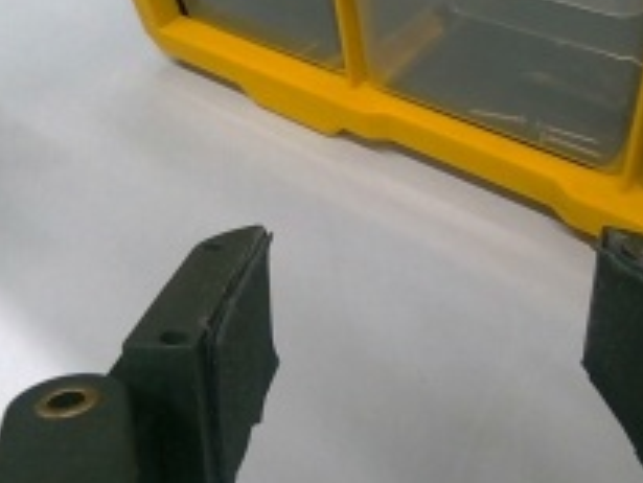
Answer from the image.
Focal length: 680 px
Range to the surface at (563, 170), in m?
0.235 m
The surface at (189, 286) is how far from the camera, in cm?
8.7 cm
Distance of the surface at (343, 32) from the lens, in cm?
26.8 cm
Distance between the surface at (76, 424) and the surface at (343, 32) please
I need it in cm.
22.6 cm
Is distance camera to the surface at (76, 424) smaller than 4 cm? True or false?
false
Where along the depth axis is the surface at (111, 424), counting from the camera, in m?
0.067 m
